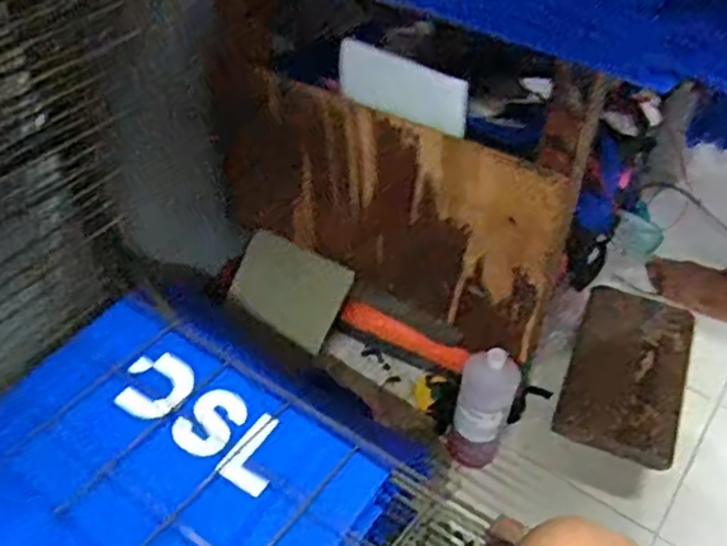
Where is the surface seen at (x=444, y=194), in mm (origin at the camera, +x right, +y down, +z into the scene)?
(114, -110, 1032)

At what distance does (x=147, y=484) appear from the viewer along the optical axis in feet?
2.64

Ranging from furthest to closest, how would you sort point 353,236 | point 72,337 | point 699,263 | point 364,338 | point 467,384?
point 699,263, point 364,338, point 353,236, point 467,384, point 72,337

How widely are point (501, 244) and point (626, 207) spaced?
60.2 centimetres

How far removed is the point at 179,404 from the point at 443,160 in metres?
0.47

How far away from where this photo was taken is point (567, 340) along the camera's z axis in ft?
4.19

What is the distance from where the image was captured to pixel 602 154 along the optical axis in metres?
1.16

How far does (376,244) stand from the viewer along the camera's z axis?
1194mm

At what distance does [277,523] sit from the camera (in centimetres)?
77.0

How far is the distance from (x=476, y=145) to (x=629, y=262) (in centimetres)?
67.9

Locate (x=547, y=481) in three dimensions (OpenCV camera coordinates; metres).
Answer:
(0.289, 0.327, 1.149)

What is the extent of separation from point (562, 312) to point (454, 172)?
0.43m

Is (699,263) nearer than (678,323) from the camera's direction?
No

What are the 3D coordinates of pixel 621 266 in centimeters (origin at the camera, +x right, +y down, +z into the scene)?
(52.7, -1.4, 149.7)

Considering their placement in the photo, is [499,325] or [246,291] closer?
[499,325]

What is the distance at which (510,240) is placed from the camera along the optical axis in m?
1.02

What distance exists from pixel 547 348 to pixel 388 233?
35.8 centimetres

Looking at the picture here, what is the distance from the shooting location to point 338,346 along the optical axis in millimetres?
1319

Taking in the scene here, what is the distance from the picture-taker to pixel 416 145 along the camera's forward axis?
3.306 feet

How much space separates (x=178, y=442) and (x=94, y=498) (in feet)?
0.34

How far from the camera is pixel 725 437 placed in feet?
3.96

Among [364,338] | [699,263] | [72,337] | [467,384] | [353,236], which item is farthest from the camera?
[699,263]

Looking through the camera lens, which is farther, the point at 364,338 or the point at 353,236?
the point at 364,338
